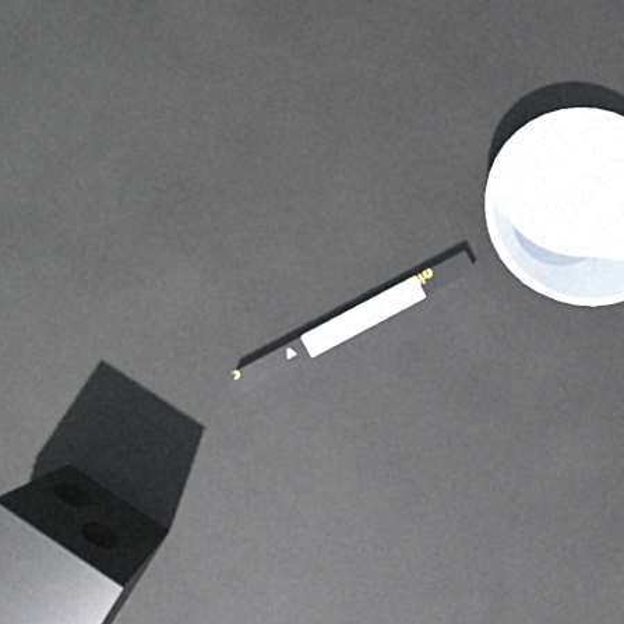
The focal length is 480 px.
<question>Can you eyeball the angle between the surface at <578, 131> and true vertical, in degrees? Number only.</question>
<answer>29</answer>
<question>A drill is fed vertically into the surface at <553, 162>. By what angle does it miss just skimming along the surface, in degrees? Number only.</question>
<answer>52</answer>
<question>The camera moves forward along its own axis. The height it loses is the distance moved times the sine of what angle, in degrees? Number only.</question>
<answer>86</answer>
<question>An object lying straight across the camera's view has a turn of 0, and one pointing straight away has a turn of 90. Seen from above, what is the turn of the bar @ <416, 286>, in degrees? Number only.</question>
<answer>28</answer>
